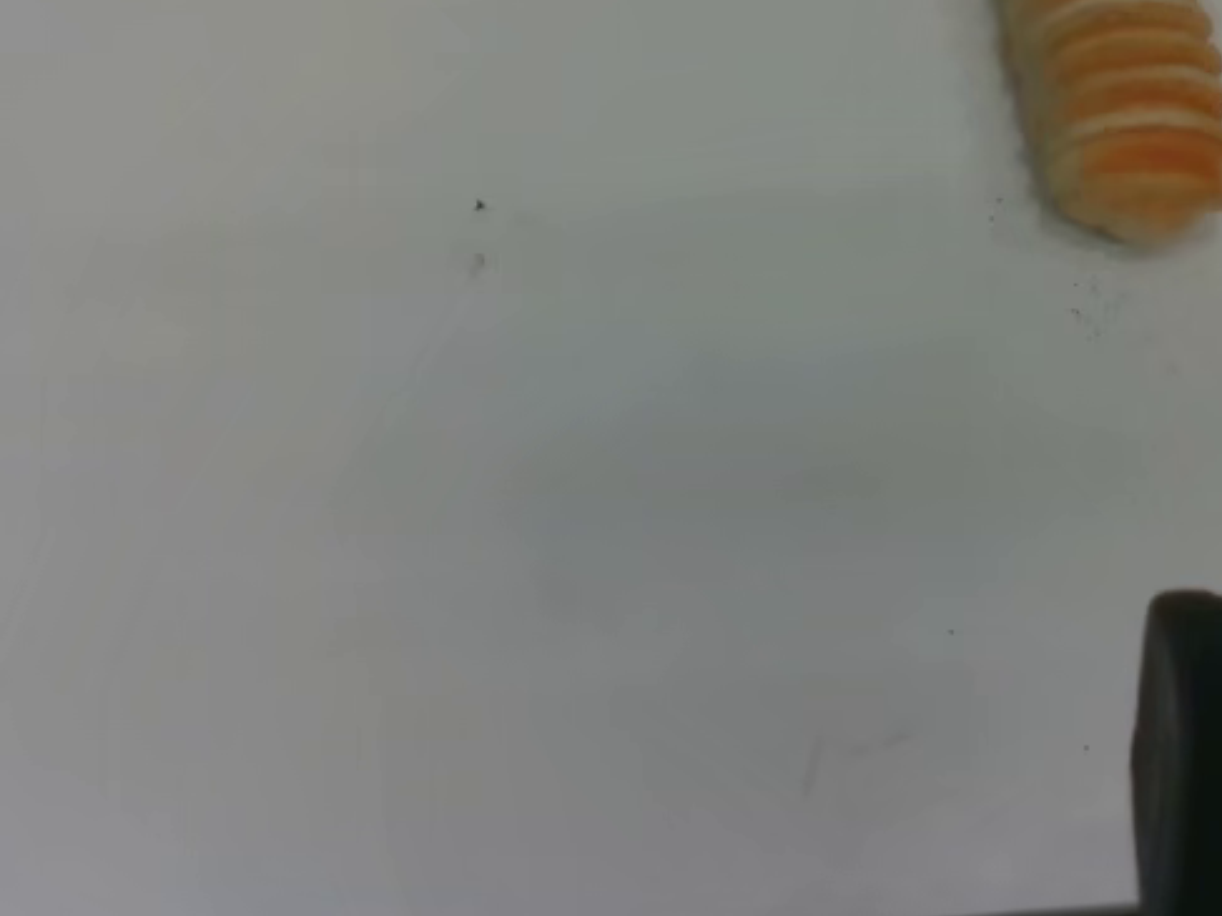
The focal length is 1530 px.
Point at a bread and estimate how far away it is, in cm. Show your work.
Location: (1112, 56)
Opposite edges: (1012, 71), (1208, 18)
Apparent size = sqrt((1208 - 1012)^2 + (71 - 18)^2) = 203 px
True size ≈ 6.4 cm
Distance = focal length * true size / apparent size = 1530 * 6.4 / 203 = 48.2 cm
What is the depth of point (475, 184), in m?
0.501
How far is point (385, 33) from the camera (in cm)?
52.7
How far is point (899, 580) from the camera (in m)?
0.444
